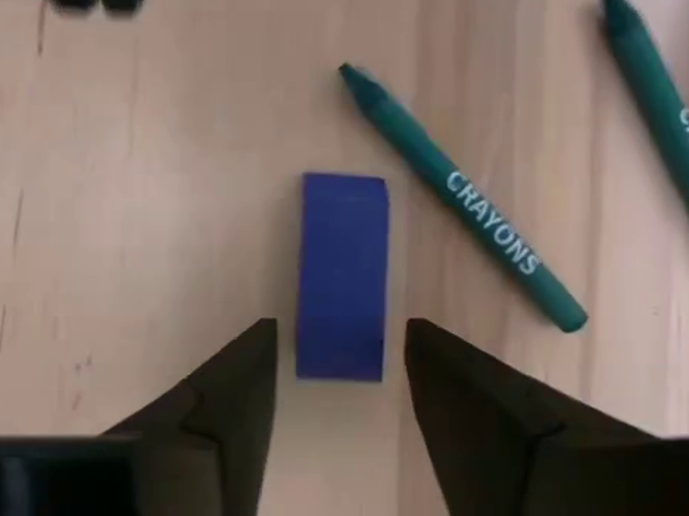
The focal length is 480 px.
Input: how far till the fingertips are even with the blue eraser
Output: 0.7 centimeters.
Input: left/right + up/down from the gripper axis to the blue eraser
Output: 0.2 centimeters to the left; 1.3 centimeters up.
